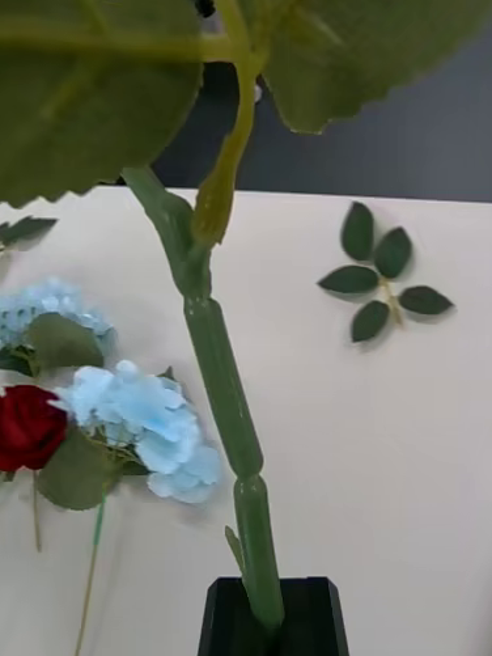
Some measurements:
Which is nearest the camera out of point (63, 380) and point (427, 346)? point (427, 346)
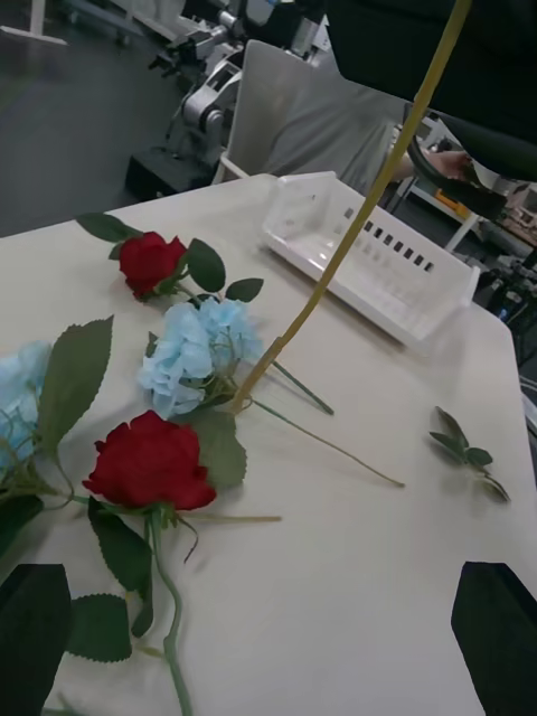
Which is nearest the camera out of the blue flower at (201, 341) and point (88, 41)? the blue flower at (201, 341)
